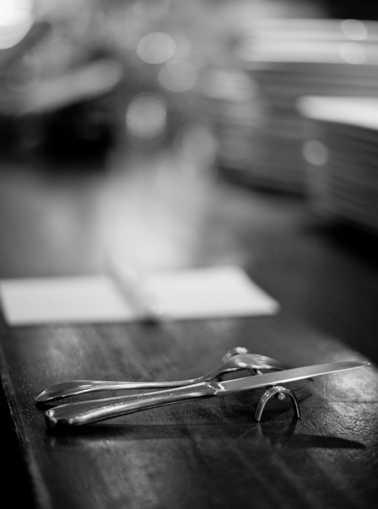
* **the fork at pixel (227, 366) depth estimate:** 51.7 centimetres
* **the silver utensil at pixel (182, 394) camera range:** 48.9 centimetres
